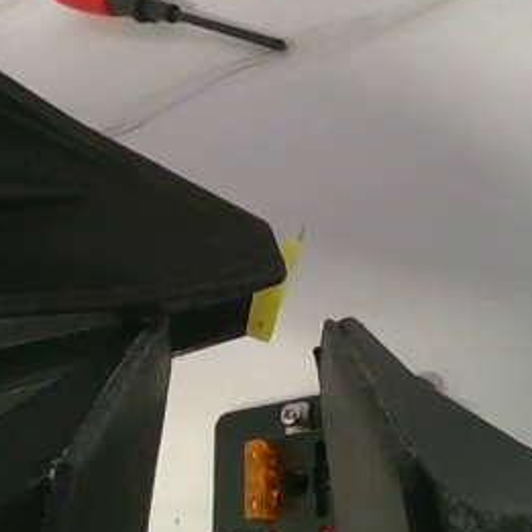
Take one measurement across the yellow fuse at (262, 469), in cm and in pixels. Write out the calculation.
Physical size ≈ 2.0 cm
Edge pixels: (262, 439), (262, 520)
Size in pixels = 520 - 439 = 81 px
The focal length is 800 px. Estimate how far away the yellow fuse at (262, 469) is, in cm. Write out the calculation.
Depth = focal length * physical size / size in pixels = 800 * 2.0 / 81 = 19.8 cm
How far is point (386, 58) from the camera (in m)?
0.28
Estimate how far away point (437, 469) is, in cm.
7.8
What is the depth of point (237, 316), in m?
0.16
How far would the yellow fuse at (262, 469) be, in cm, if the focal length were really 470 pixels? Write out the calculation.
Depth = focal length * physical size / size in pixels = 470 * 2.0 / 81 = 11.6 cm
